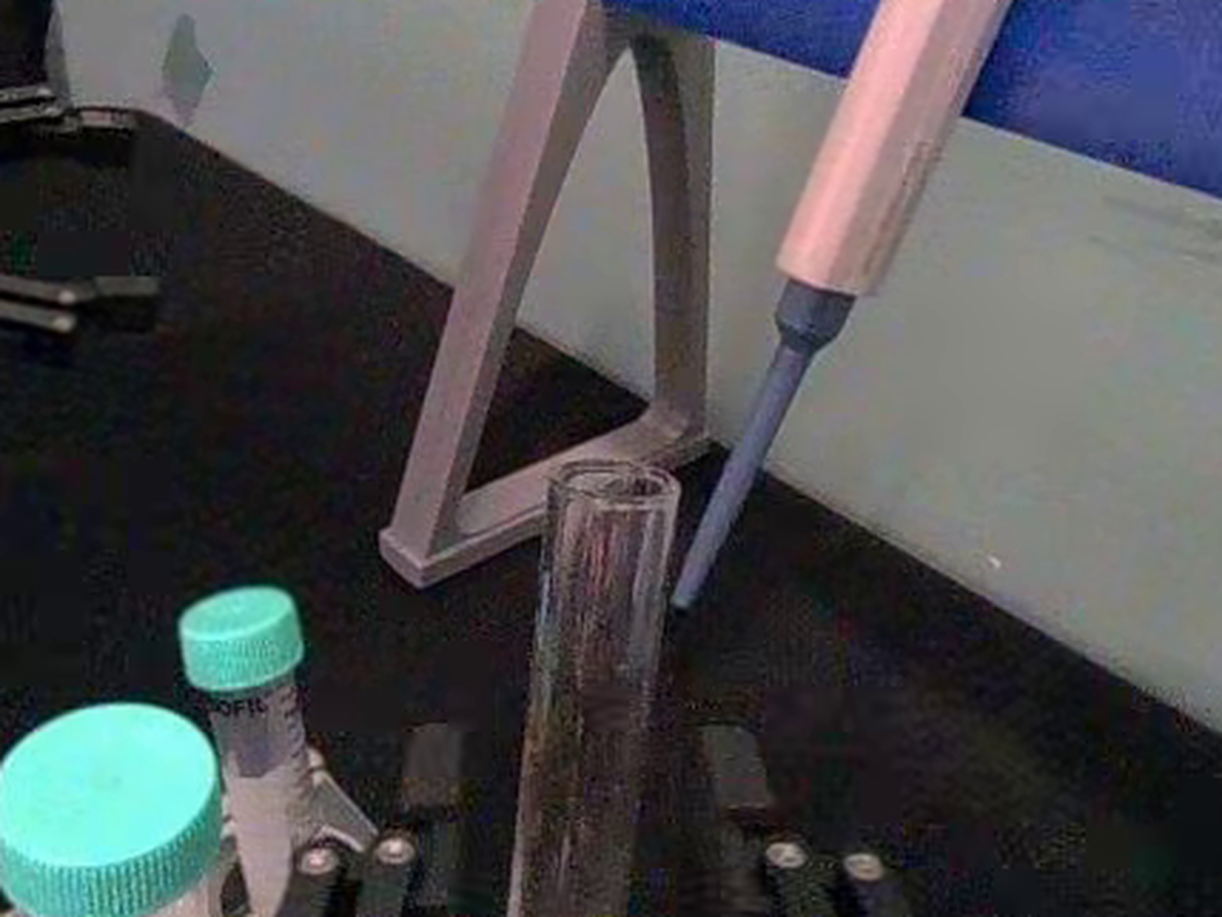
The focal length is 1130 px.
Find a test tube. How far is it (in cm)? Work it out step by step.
Position in the image: (611, 511)
Endpoints: (528, 723), (645, 734)
Size in the image = sqrt((645 - 528)^2 + (734 - 723)^2) = 118 px
Real size ≈ 1.5 cm
Distance = focal length * real size / size in the image = 1130 * 1.5 / 118 = 14.4 cm
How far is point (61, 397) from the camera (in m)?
0.50
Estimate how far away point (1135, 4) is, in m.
0.24
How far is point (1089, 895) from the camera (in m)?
0.32
